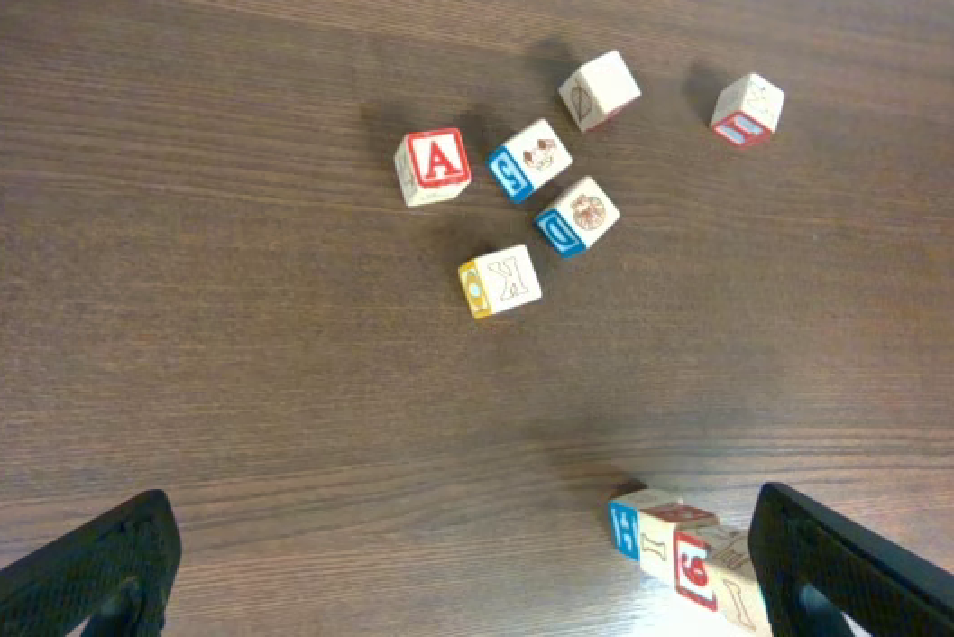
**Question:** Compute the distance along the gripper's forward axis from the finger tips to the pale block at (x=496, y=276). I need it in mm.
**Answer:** 214 millimeters

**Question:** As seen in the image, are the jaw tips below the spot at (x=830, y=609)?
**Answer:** no

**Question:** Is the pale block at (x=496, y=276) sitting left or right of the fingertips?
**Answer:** right

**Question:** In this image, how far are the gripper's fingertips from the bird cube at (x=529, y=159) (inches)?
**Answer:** 10.2 inches

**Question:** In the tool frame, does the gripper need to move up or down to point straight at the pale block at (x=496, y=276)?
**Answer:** down

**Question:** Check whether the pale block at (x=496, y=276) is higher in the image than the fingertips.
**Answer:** yes

